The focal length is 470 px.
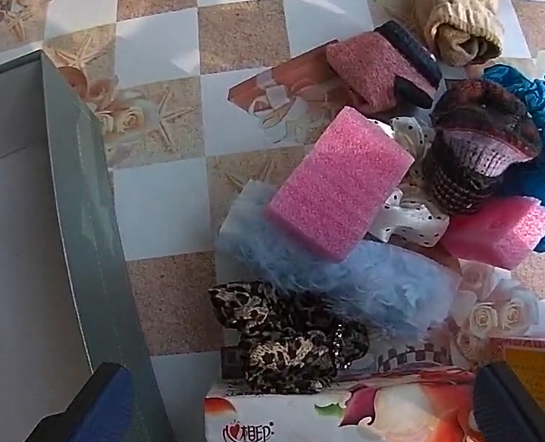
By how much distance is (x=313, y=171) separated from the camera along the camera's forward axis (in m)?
0.23

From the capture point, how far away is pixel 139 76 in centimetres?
32.3

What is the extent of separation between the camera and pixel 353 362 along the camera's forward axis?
0.28 meters

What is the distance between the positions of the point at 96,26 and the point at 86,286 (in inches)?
9.04

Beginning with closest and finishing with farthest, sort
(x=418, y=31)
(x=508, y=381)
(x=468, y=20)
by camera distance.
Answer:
(x=508, y=381)
(x=468, y=20)
(x=418, y=31)

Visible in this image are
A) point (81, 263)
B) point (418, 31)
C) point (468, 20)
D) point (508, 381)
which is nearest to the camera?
point (508, 381)

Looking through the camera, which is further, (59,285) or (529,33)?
(529,33)

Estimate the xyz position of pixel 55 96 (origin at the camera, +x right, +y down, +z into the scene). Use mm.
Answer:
(-119, -69, 230)

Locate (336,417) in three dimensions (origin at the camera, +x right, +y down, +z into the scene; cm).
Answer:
(3.1, 9.7, 21.5)

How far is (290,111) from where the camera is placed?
31.4 centimetres

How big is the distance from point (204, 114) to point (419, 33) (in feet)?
0.57

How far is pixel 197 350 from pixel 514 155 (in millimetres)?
223

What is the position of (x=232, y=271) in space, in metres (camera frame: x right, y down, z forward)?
(-0.026, 0.032, 0.294)

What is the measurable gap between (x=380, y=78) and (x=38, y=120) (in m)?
0.23

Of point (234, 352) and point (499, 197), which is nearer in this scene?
point (499, 197)

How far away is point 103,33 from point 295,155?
18.5cm

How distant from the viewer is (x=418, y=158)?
0.941ft

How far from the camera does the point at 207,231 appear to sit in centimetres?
29.9

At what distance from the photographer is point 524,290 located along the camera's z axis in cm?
28.8

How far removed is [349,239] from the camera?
223mm

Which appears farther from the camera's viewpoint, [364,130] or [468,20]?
[468,20]

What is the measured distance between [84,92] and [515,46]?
1.118 feet

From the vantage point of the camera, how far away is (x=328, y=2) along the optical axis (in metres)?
0.33
